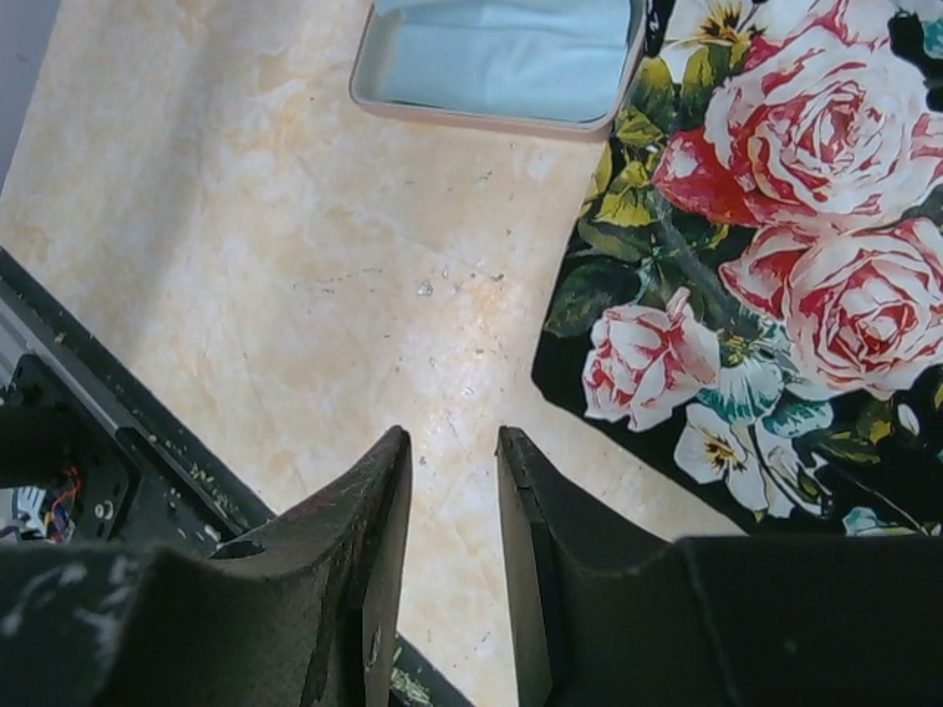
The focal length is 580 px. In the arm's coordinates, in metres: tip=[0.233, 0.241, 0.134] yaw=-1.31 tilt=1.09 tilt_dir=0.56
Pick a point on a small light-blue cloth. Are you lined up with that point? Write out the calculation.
Small light-blue cloth: pixel (545, 59)
Where the gripper would land if lowered straight down: (596, 438)
Error right in the image: about -0.014 m
Error up in the image: about 0.179 m
Image right, in the arm's axes = (cos(yaw), sin(yaw)) = (cos(-1.31), sin(-1.31)) = (0.258, -0.966)
Image up, in the arm's axes = (-sin(yaw), cos(yaw)) = (0.966, 0.258)
Move = error right * image right + error up * image up = -0.014 * (0.258, -0.966) + 0.179 * (0.966, 0.258) = (0.169, 0.060) m
New position = tip + move = (0.233, 0.241) + (0.169, 0.060) = (0.402, 0.301) m
Distance to move = sqrt(0.169^2 + 0.060^2) = 0.179 m
Lined up (within 0.02 m)? 0.179 >= 0.02, so no
